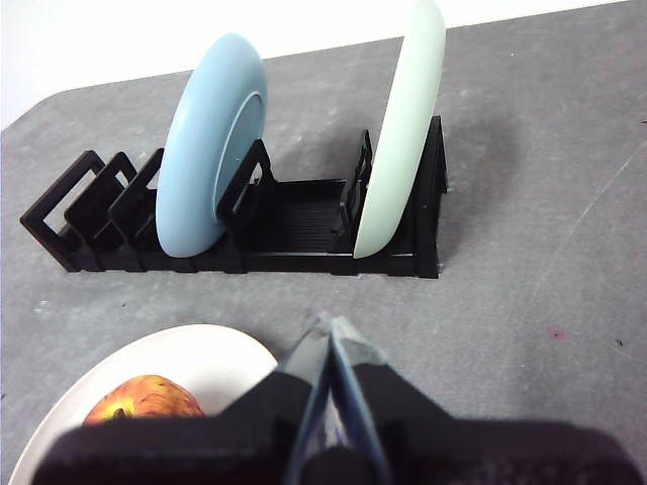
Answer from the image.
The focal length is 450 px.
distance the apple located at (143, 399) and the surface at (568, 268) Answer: 12.0 inches
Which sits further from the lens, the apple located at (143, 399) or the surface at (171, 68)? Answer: The surface at (171, 68)
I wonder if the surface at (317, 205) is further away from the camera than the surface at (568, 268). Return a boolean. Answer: True
